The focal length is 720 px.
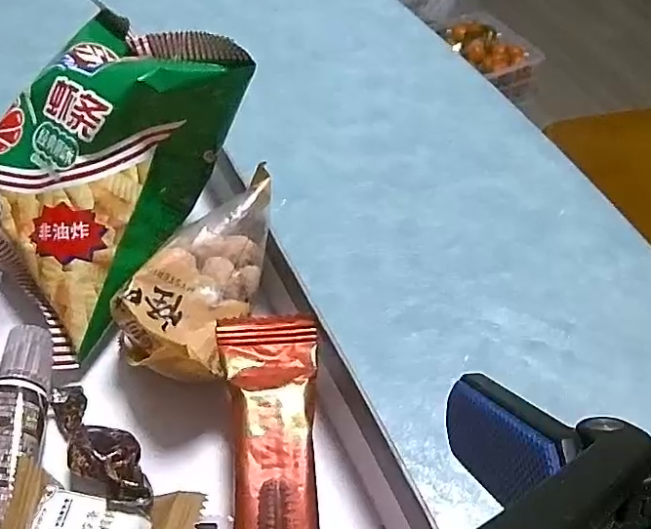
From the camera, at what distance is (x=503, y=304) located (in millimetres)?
301

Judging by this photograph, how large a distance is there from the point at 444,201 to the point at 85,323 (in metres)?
0.175

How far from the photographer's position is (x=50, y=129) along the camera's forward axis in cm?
26.7

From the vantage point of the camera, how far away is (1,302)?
280 mm

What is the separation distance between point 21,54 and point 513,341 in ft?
1.180

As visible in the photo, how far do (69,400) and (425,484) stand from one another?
131 millimetres

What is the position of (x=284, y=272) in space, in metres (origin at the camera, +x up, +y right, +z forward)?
(-0.003, -0.015, 0.269)

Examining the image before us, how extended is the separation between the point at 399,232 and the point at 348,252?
0.027m

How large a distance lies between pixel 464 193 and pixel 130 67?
0.170m

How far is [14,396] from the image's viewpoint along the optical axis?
0.790 feet

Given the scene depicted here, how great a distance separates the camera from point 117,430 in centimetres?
24.6

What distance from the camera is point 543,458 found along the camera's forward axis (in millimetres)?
101

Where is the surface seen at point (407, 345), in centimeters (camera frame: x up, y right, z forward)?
(-3.2, 3.3, 28.8)

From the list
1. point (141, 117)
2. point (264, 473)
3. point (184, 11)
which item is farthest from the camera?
point (184, 11)

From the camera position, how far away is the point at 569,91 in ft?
5.965

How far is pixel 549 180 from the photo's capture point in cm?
35.1

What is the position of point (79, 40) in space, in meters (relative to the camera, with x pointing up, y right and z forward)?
(0.099, -0.108, 0.299)

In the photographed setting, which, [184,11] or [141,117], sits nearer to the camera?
[141,117]

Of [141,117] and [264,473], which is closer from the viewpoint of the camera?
[264,473]

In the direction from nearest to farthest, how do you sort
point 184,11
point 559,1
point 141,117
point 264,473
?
point 264,473, point 141,117, point 184,11, point 559,1

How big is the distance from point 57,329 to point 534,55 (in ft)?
5.704

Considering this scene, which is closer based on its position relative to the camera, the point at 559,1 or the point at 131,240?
the point at 131,240

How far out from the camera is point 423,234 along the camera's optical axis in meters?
0.329
